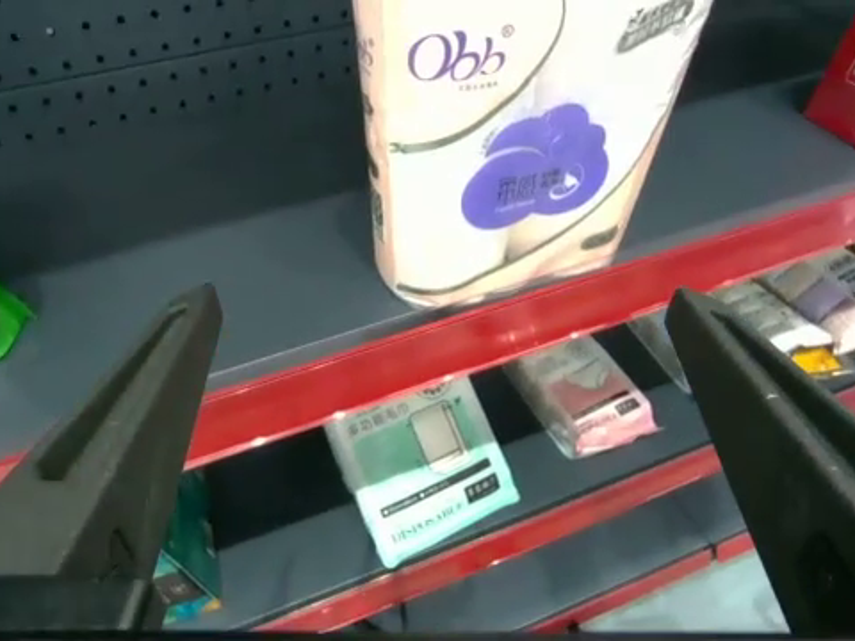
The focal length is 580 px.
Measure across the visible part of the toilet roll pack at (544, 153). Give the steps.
True size ≈ 15.0 cm
Endpoints: (369, 153), (652, 153)
Apparent size = 652 − 369 = 283 px
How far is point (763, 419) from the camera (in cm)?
9.5
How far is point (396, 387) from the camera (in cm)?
35.4
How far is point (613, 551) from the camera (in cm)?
104.1
